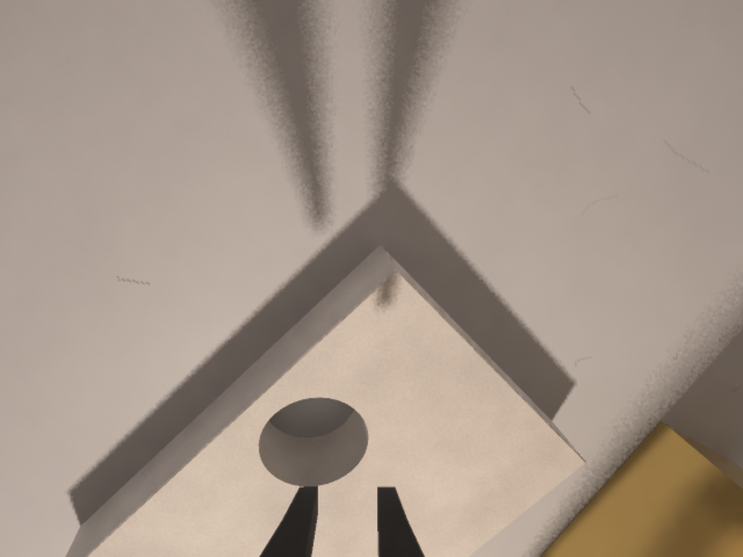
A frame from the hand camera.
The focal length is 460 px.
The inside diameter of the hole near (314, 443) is 0.038 m.
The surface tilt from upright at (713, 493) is 0 degrees.
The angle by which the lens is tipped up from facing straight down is 23 degrees.
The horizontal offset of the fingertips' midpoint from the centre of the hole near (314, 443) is 0.017 m.
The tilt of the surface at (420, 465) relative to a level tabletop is 0 degrees.
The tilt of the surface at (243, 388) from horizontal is 90 degrees.
